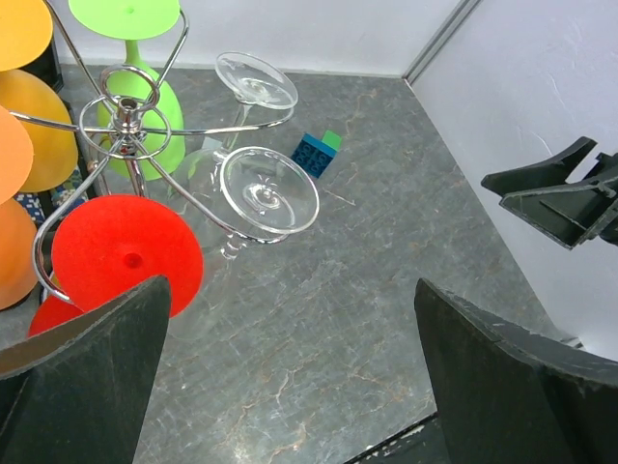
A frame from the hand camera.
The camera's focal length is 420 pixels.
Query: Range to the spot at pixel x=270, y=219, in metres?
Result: About 0.263 metres.
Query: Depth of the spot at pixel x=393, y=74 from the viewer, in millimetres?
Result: That's 1061 millimetres.
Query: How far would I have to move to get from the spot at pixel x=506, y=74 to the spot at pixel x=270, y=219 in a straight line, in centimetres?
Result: Roughly 84.4 centimetres in a straight line.
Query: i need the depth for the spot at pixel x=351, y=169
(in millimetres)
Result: Looks like 821 millimetres.
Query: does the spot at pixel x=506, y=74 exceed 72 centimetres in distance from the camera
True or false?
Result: true
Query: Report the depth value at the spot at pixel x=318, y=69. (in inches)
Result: Roughly 37.0 inches from the viewpoint.
